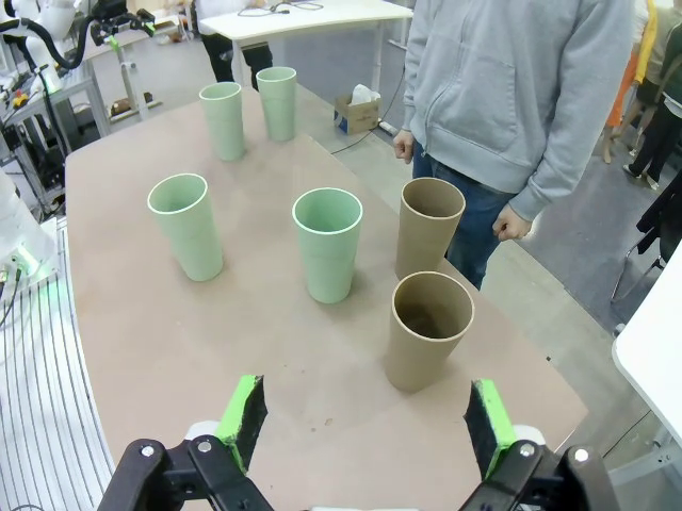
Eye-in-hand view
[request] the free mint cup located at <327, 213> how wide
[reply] About 2.9 inches across.
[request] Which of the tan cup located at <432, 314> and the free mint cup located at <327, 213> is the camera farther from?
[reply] I think the free mint cup.
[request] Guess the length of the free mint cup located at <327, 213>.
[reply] Probably 6.4 inches.
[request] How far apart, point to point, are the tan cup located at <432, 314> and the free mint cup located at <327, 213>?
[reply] approx 8.0 inches
